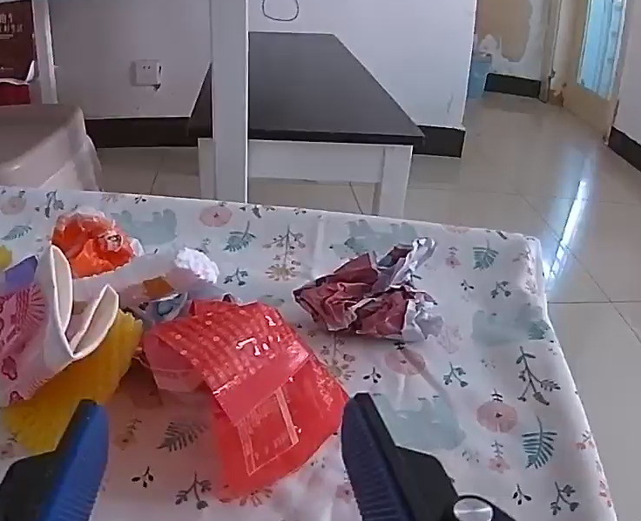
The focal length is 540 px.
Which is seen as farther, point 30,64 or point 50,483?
point 30,64

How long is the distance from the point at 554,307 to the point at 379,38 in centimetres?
103.1

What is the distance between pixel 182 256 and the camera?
0.834ft

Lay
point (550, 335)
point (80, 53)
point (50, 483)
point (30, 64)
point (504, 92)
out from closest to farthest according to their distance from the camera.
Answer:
point (50, 483), point (550, 335), point (30, 64), point (80, 53), point (504, 92)

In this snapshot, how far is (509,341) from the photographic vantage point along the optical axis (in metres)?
0.311

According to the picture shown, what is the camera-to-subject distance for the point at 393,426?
255 millimetres

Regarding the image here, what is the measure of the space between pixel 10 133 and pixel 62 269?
0.512 metres

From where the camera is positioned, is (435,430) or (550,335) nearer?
(435,430)

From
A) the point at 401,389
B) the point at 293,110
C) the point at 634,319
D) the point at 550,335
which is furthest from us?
the point at 634,319

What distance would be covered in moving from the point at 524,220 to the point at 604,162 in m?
1.006

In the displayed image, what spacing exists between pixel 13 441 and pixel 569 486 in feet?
0.875

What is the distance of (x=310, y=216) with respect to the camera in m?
0.397

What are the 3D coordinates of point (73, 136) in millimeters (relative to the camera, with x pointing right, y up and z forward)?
(-318, 166, 636)

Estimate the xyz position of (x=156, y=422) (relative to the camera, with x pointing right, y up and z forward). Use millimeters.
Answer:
(-77, -78, 240)

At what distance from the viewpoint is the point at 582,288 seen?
4.366 feet

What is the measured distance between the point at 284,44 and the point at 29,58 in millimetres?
843

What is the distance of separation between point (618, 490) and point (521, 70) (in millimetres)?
2784

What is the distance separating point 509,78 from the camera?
3017 mm

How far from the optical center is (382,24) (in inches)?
65.77

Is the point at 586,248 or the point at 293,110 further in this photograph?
the point at 586,248

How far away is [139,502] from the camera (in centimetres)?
20.1

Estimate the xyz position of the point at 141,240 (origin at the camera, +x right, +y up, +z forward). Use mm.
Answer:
(-127, 15, 368)

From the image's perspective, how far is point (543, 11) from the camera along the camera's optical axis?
9.225 ft
